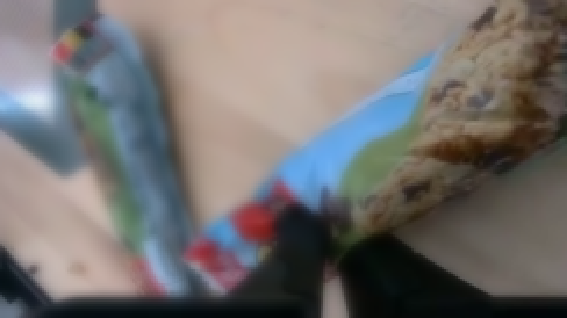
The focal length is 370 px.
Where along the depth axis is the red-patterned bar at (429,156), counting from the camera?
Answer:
Approximately 75 millimeters.
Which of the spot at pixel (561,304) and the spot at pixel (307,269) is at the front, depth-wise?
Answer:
That's the spot at pixel (561,304).
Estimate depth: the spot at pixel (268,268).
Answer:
Approximately 68 millimeters.
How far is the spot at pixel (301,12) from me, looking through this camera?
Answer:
It's roughly 98 millimeters from the lens.
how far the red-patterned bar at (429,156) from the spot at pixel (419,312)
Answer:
Roughly 35 millimeters.
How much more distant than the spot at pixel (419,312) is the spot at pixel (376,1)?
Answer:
40 millimeters farther.
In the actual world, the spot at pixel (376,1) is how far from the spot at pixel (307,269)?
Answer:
Roughly 65 millimeters in a straight line.
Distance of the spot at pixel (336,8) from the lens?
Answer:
Close to 92 millimeters.
